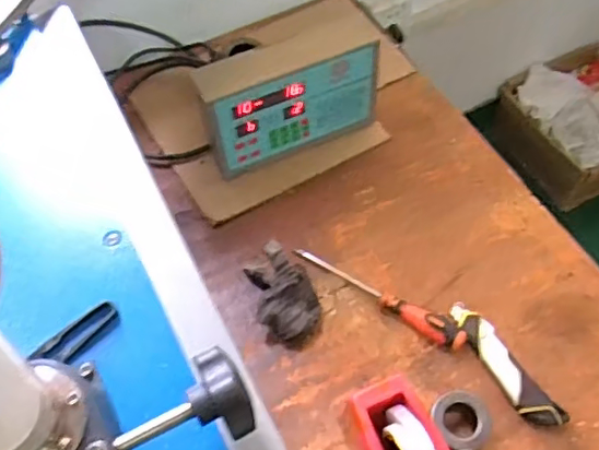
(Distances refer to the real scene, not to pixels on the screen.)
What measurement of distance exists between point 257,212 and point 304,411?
0.864ft

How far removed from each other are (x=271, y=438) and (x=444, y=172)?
0.466 meters

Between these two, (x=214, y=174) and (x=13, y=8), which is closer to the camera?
(x=13, y=8)

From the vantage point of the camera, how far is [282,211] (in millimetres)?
825

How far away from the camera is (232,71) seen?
75.0cm

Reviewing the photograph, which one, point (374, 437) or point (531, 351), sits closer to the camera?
point (374, 437)

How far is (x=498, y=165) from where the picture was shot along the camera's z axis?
2.741ft

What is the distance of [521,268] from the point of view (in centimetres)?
77.3

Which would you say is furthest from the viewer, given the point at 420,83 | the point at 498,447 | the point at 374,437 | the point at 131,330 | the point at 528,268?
the point at 420,83

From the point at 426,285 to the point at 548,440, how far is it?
20.9 cm

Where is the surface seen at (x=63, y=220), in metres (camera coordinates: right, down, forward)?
(-0.206, -0.004, 0.558)

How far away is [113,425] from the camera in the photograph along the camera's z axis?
48.1 centimetres

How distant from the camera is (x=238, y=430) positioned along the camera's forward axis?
1.444 feet

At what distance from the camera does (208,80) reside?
0.739 m

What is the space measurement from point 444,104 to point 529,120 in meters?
0.654

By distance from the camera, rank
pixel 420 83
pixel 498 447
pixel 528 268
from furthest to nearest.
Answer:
pixel 420 83
pixel 528 268
pixel 498 447

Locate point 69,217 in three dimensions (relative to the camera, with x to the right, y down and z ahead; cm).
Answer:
(-20.2, -0.6, 55.9)

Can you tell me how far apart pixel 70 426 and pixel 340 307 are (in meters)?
0.392

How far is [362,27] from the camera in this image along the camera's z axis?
76.5cm

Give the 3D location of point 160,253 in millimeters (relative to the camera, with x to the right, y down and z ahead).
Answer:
(-120, 25, 548)

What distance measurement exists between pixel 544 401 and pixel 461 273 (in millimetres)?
173

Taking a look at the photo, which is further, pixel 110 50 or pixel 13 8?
pixel 110 50

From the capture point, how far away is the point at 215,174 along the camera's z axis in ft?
2.766
